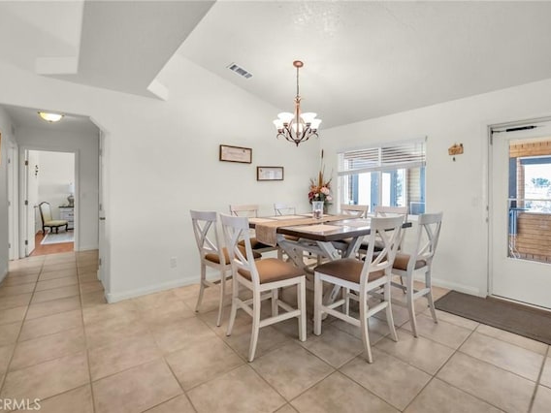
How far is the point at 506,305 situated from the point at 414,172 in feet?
6.08

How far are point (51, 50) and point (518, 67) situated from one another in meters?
4.36

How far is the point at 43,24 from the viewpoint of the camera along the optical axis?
227cm

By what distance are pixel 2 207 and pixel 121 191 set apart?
6.84 feet

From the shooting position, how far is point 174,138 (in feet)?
10.9

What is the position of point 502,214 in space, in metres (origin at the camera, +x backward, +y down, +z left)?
(-2.99, 0.09, -2.56)

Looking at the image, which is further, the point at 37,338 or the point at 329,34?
the point at 329,34

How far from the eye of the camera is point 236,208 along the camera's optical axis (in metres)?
3.44

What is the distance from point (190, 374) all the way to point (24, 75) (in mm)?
2961

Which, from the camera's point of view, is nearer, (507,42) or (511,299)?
(507,42)

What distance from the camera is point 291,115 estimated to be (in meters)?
2.98

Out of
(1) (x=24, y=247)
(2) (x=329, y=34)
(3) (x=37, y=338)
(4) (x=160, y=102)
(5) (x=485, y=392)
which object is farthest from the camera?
(1) (x=24, y=247)

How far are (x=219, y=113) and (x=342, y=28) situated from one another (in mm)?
1894

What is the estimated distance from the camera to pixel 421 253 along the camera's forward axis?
7.72ft

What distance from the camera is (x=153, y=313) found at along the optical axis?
8.69 feet

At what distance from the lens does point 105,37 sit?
1923 millimetres

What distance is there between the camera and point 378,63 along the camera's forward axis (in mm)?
2880

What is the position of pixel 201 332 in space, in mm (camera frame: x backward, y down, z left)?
(-2294, 1078, 636)

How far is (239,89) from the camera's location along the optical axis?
390 centimetres

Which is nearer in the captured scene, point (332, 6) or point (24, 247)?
point (332, 6)

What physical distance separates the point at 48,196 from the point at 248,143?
755 centimetres

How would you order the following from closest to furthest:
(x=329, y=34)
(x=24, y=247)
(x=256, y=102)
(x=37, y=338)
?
(x=37, y=338)
(x=329, y=34)
(x=256, y=102)
(x=24, y=247)

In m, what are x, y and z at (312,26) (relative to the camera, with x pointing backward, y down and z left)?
(-2.55, -1.72, -0.36)
